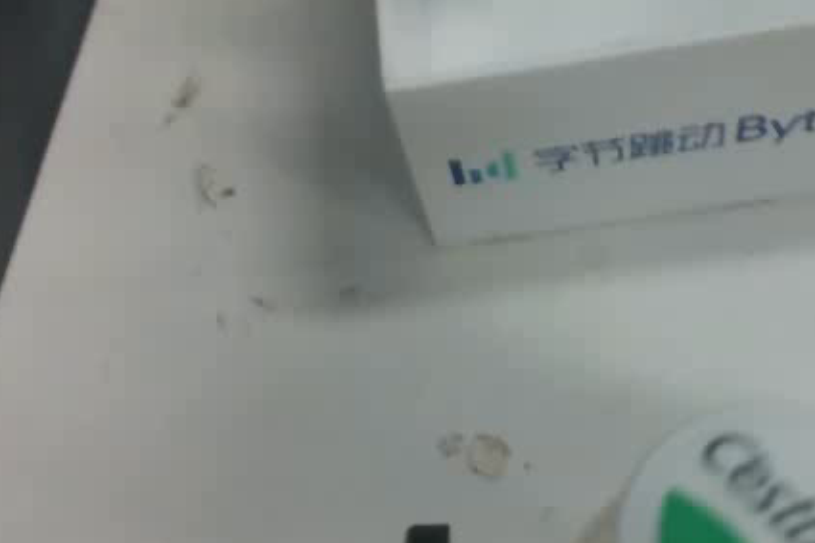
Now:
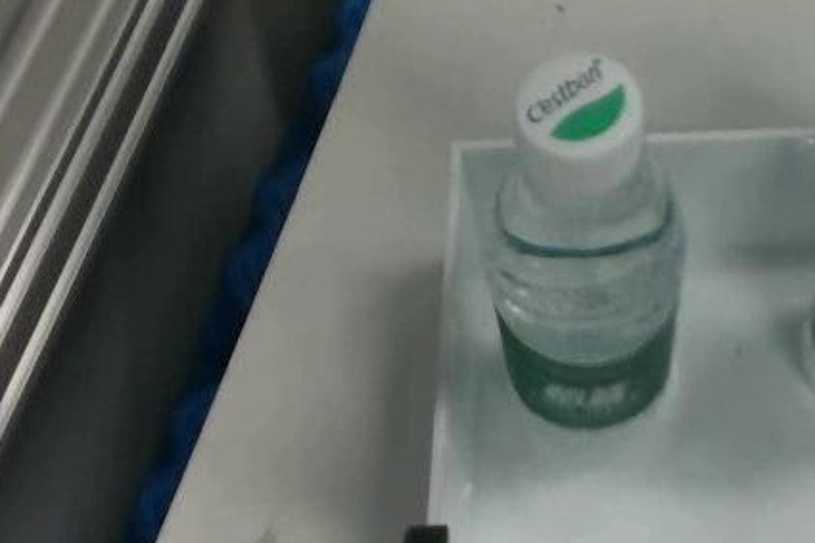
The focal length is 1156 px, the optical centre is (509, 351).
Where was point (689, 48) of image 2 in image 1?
out of view
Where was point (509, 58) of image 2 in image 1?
out of view
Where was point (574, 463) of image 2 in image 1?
out of view
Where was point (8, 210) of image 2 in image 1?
out of view
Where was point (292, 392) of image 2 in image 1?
out of view
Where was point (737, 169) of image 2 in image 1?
out of view
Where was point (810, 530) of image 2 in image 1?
out of view
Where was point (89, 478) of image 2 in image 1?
out of view
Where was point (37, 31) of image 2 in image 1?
out of view
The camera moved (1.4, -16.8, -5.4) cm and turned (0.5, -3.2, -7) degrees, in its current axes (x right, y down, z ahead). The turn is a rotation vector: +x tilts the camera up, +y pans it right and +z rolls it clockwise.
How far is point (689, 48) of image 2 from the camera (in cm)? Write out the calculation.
Match in image 1: out of view, so can't triangulate
Depth by eye ≈ 52.5 cm
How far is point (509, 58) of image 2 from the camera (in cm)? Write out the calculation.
Match in image 1: out of view, so can't triangulate
Depth by eye ≈ 53.5 cm
